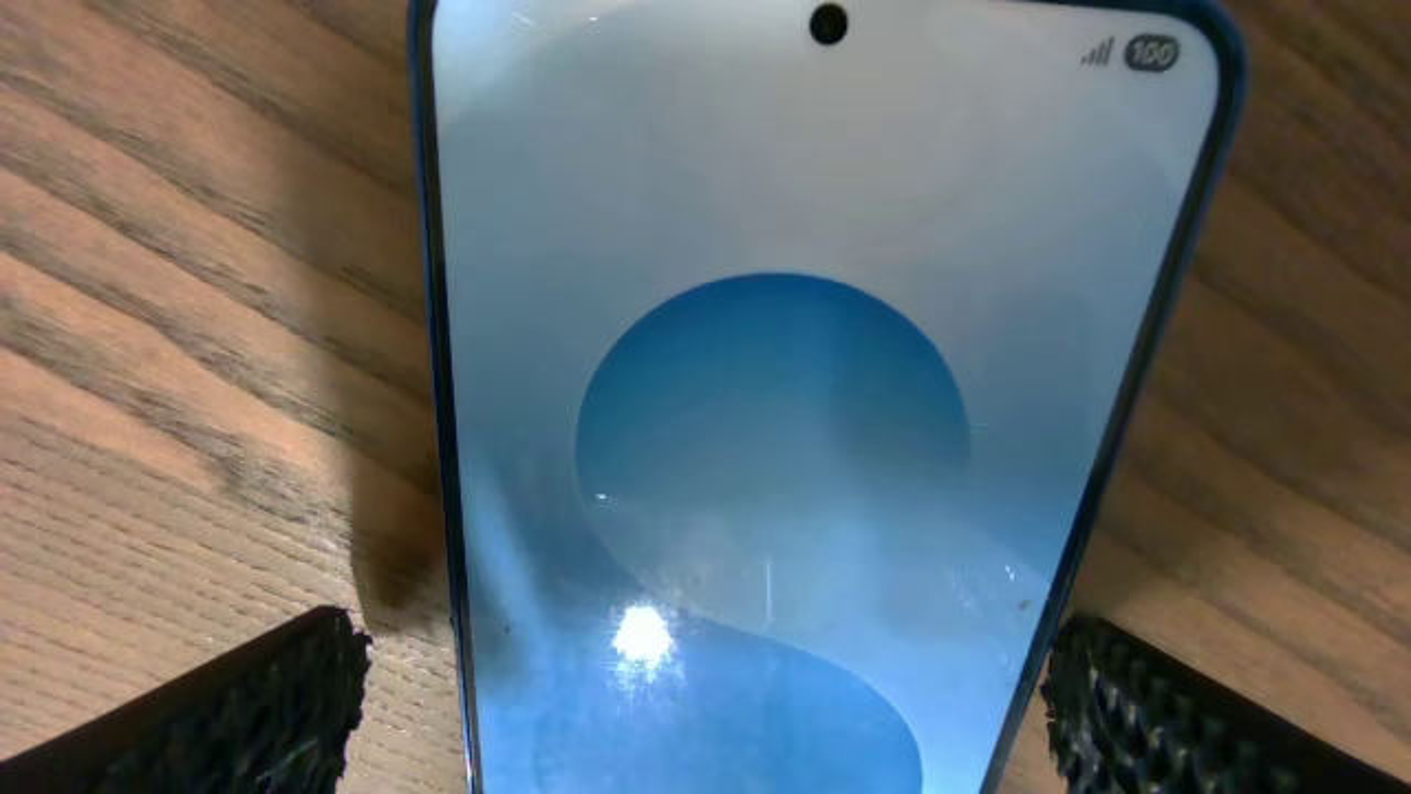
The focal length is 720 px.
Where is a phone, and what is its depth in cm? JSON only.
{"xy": [810, 221], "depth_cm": 6.9}
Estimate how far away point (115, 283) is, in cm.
8.2
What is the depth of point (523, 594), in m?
0.09
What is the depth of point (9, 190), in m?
0.08
